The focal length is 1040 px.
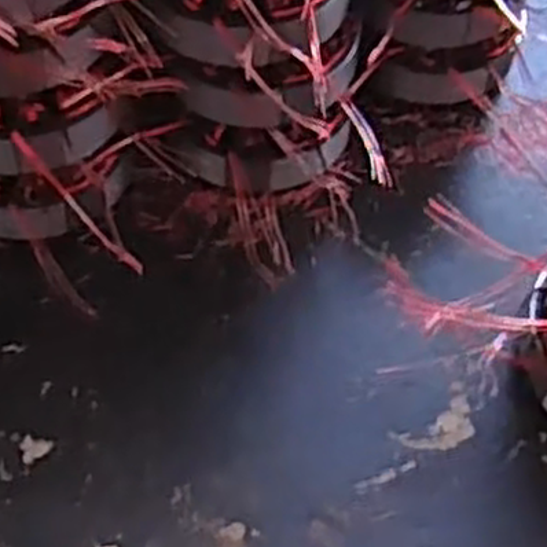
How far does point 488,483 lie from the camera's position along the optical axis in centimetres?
40.7

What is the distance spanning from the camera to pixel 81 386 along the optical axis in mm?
415

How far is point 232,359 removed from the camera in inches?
16.86

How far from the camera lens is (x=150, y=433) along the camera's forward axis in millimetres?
407

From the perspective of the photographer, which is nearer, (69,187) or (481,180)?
(69,187)

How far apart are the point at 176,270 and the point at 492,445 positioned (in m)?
0.147

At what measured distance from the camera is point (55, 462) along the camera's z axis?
39.8 cm

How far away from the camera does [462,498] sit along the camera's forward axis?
40.2 centimetres

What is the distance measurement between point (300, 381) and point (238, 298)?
0.045m

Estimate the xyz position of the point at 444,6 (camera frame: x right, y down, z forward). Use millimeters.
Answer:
(74, -115, 443)

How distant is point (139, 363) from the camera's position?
1.388ft

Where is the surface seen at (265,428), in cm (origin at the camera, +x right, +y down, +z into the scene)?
(-0.3, 5.9, 41.2)

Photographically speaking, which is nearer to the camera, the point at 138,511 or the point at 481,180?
the point at 138,511

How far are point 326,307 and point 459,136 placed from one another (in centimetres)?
11.6

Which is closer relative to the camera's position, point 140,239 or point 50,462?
point 50,462

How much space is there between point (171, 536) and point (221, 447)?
0.128ft

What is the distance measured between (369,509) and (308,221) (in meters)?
0.130

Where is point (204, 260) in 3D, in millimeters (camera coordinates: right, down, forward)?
(-30, -6, 454)

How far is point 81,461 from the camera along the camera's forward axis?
0.399 meters

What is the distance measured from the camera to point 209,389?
16.53 inches

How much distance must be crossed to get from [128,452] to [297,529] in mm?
69
